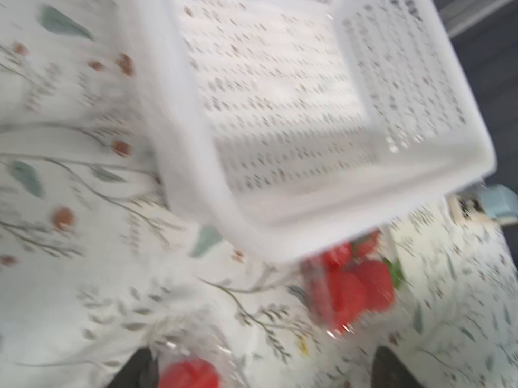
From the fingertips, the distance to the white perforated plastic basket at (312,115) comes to 28 cm.
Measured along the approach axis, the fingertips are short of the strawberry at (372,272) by 15 cm.
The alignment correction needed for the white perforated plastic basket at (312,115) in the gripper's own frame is 5 cm to the right and 3 cm down.
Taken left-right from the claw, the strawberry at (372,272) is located 9 cm to the right.
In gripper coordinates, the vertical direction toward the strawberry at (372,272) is down.
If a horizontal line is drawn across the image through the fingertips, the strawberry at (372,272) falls above it.
